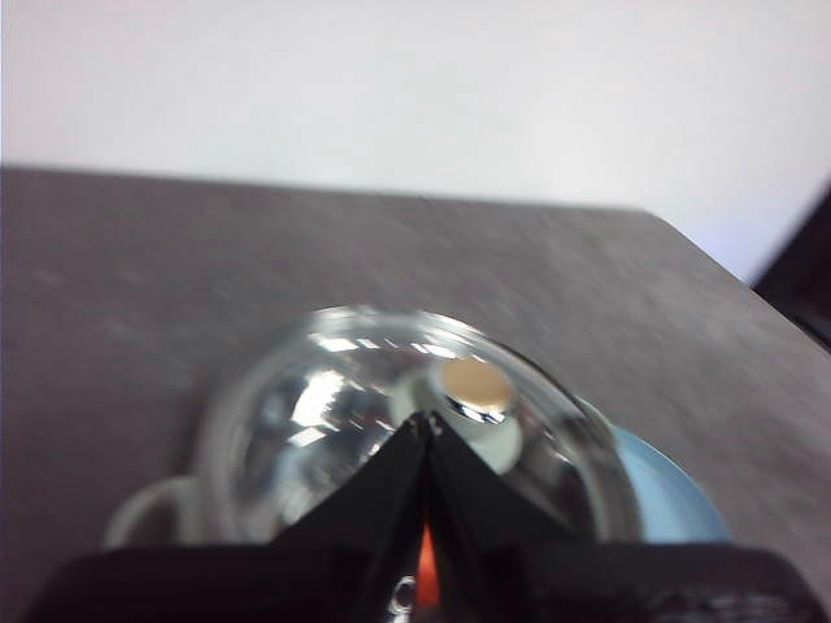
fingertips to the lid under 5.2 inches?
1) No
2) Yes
1

